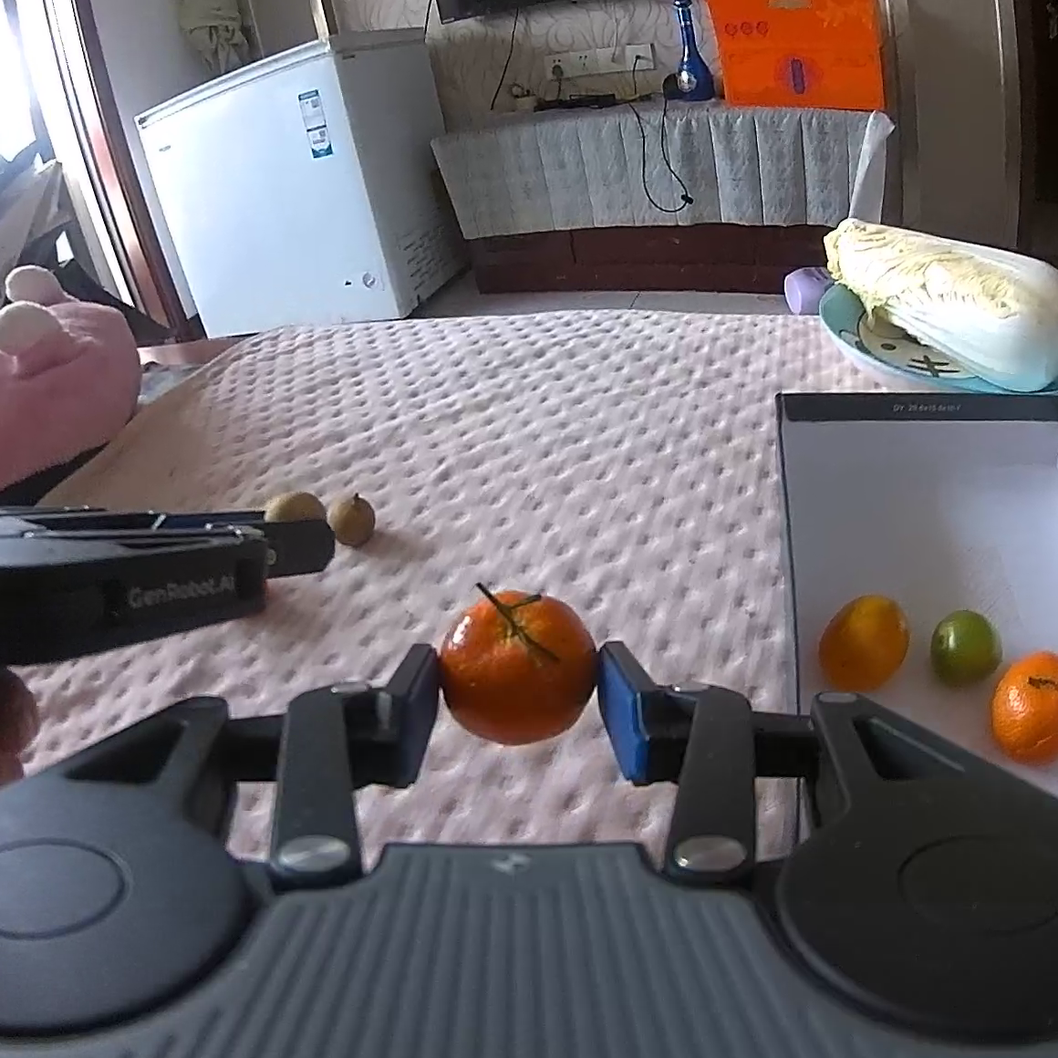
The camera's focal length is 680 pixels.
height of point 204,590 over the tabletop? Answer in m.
0.122

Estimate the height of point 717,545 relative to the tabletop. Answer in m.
0.000

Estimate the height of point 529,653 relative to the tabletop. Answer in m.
0.111

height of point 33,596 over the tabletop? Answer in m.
0.153

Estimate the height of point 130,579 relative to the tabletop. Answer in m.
0.141

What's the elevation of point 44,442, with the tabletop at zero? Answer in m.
0.052

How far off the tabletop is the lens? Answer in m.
0.212

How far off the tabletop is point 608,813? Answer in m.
0.000

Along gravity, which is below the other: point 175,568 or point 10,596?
point 175,568

